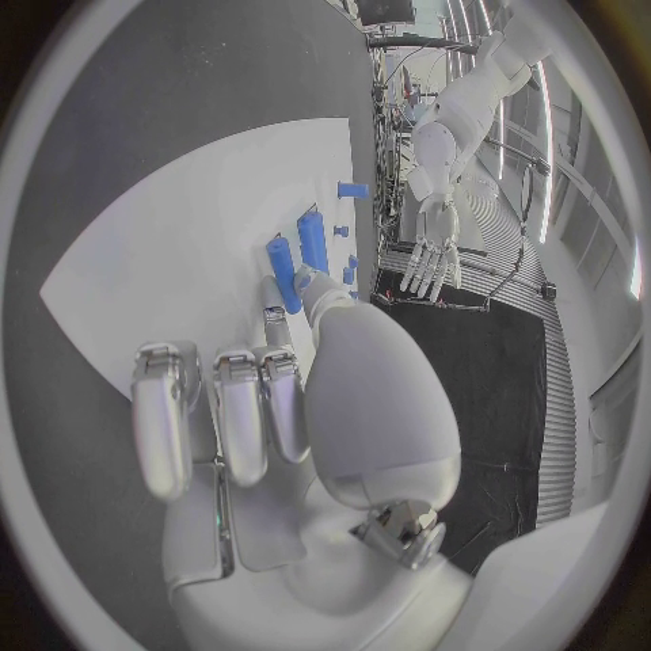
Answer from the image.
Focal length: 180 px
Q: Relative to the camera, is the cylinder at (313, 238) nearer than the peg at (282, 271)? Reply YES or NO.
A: NO.
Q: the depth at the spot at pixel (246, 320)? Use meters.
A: Estimated at 0.140 meters.
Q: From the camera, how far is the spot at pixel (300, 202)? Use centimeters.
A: It's about 17.7 centimeters away.
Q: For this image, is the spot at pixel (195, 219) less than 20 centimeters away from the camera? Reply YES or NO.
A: YES.
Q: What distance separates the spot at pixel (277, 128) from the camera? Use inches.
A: That's 4.9 inches.
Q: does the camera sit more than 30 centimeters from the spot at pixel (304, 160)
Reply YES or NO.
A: NO.
